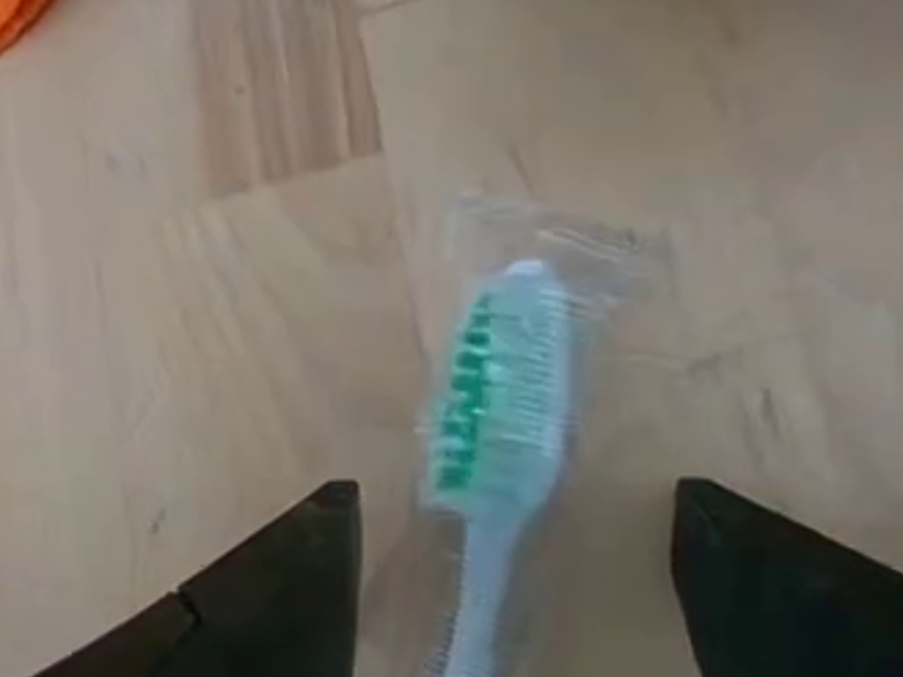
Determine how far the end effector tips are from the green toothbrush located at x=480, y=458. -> 0.3 in.
